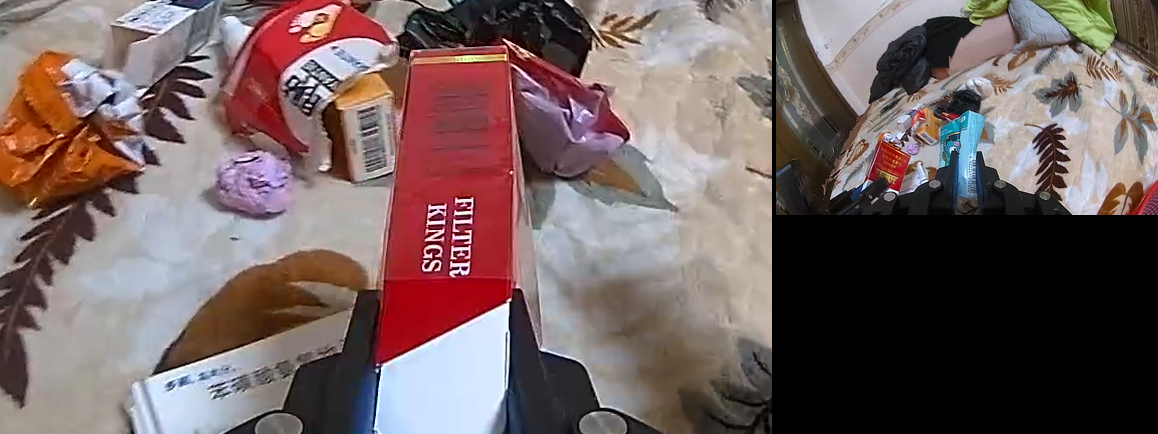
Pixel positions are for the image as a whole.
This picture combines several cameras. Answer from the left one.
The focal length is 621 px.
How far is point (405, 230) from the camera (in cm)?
11.1
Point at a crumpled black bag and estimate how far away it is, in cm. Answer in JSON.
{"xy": [514, 19], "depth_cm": 30.4}
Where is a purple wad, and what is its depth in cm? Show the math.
Pixel: (253, 183)
Opposite edges: (253, 151), (253, 217)
Apparent span = 217 - 151 = 66 px
True span ≈ 2.8 cm
Distance = focal length × true span / apparent span = 621 × 2.8 / 66 = 26.3 cm
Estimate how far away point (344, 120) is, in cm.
25.9
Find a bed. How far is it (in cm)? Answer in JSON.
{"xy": [694, 202], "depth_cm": 29.5}
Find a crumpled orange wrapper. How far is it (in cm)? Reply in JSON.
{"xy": [57, 139], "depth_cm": 22.6}
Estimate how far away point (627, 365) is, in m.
0.209
